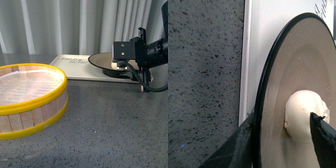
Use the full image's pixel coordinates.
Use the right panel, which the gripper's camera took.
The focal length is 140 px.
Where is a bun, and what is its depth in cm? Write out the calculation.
Location: (302, 112)
Edge pixels: (288, 133), (320, 97)
Span in pixels = √((320 − 288)² + (133 − 97)²) = 48 px
True span ≈ 4.9 cm
Depth = focal length × true span ÷ span in pixels = 140 × 4.9 ÷ 48 = 14.3 cm
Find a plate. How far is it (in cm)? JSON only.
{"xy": [304, 59], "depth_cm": 16.6}
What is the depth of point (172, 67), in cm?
9.0
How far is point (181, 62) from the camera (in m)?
0.09
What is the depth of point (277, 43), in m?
0.09
